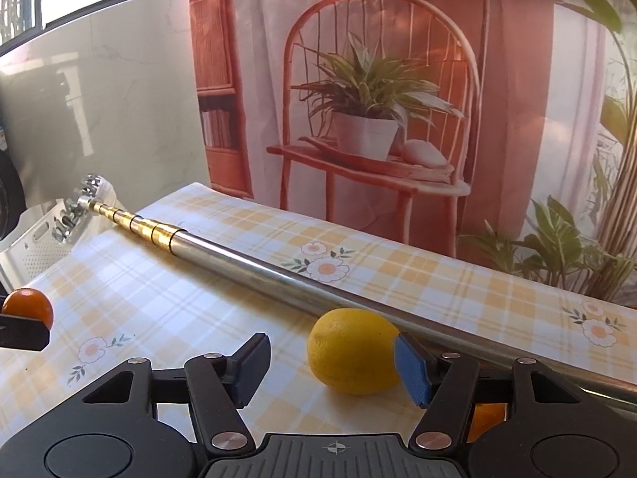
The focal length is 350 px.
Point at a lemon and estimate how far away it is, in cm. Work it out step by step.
Position in the image: (349, 343)
Opposite edges: (353, 309), (353, 394)
Apparent size = 394 − 309 = 85 px
Real size ≈ 5.2 cm
Distance = focal length × real size ÷ apparent size = 350 × 5.2 ÷ 85 = 21.4 cm
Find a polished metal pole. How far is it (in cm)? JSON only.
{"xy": [187, 244], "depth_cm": 33.4}
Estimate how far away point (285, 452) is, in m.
0.054
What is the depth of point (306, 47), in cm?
59.8
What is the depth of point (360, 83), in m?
0.586
